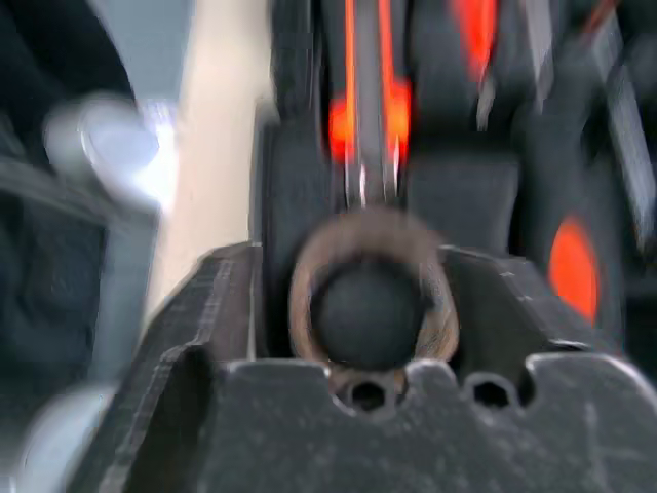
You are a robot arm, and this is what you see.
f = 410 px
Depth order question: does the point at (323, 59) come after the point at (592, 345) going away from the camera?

yes

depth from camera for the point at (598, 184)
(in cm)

The camera is 12.4 centimeters from the point at (598, 184).

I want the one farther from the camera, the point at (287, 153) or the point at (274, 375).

That's the point at (287, 153).

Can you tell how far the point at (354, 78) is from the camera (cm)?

The camera is 14.1 centimeters from the point at (354, 78).

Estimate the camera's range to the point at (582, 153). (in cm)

Approximately 12.6 centimeters.

